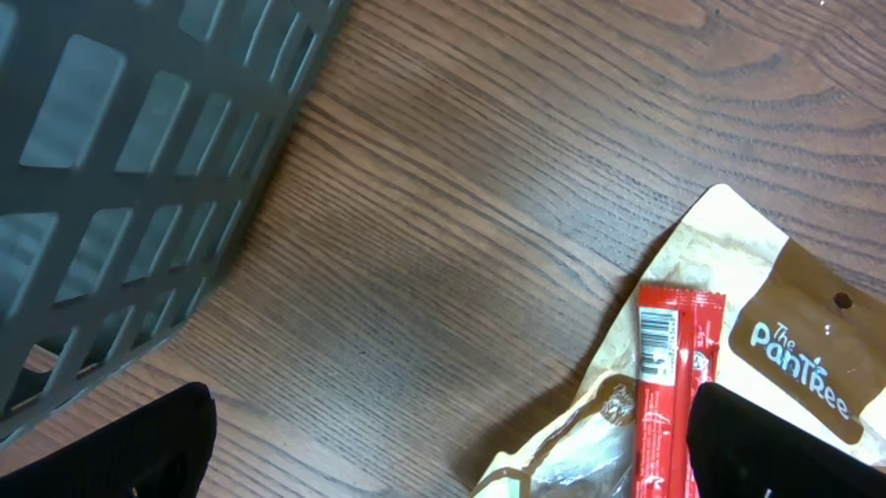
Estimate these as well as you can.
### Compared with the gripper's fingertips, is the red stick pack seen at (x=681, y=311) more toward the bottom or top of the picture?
top

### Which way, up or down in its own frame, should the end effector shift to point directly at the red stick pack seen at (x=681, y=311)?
down

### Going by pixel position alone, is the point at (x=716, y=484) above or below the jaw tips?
below

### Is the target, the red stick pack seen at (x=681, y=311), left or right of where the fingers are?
right

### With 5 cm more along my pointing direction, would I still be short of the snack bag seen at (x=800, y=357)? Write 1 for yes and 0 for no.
1

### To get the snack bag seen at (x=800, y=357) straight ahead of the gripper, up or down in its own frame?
down

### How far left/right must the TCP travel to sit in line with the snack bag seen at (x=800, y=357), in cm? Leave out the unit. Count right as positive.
15.8

